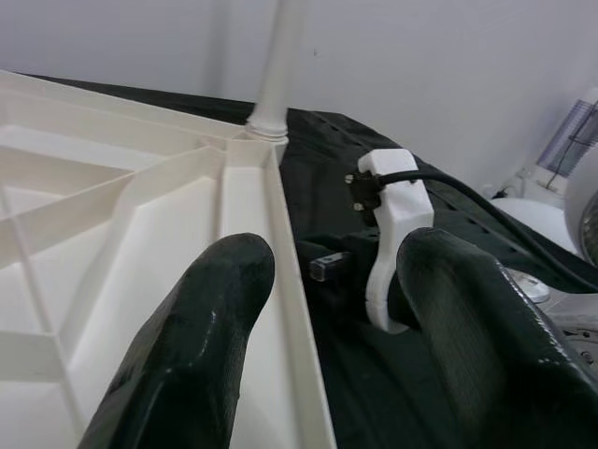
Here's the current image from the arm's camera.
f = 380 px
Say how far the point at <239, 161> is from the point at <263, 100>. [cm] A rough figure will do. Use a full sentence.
In the real scene, the point at <239, 161> and the point at <263, 100> are separated by 7cm, point to point.
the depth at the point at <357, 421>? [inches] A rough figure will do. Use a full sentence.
Relative to the camera, the point at <357, 421> sits at a depth of 8in.
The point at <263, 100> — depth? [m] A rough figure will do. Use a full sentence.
Along the camera's viewing axis, the point at <263, 100> is 0.38m out.
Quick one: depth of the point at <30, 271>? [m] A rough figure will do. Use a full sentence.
The depth of the point at <30, 271> is 0.19m.
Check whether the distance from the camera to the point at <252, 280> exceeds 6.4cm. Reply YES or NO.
YES.
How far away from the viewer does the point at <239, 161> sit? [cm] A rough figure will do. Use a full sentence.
The estimated depth of the point at <239, 161> from the camera is 36cm.
